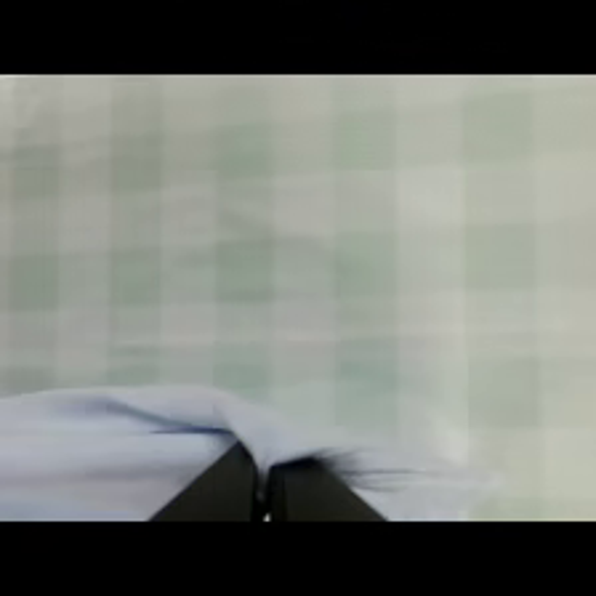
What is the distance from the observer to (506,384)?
0.361 m

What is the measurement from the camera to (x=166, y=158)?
0.418 metres

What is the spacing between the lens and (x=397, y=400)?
0.376 metres

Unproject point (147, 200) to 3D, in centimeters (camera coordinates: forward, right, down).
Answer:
(42.2, -7.7, -9.0)

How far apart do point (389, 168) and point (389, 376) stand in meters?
0.129

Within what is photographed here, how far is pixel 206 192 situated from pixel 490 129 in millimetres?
181

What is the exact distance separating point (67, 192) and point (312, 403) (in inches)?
9.05

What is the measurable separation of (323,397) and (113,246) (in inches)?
7.09

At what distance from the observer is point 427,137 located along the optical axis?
37.3 cm

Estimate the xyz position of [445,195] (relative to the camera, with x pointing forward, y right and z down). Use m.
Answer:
(0.369, 0.113, -0.082)

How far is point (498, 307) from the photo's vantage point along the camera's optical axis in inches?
14.28

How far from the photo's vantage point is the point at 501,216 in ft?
1.186

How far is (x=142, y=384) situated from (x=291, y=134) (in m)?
0.194

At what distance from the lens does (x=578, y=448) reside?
0.351 meters

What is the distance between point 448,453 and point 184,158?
0.256m

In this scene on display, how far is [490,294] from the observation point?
1.191 feet

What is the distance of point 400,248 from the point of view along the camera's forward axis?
1.234ft

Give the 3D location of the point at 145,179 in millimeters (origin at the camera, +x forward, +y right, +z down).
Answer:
(422, -79, -105)
